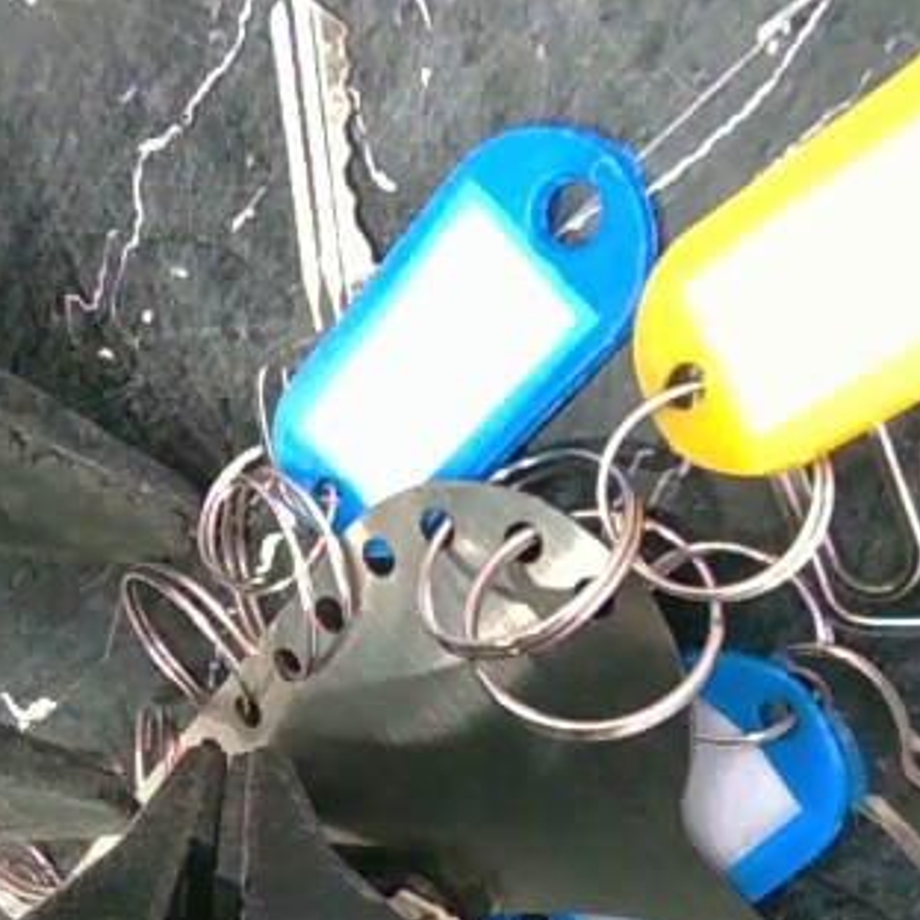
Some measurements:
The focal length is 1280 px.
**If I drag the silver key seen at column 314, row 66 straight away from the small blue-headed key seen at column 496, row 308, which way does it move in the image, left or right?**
left

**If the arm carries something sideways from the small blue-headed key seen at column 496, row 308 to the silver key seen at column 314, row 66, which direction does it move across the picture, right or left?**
left

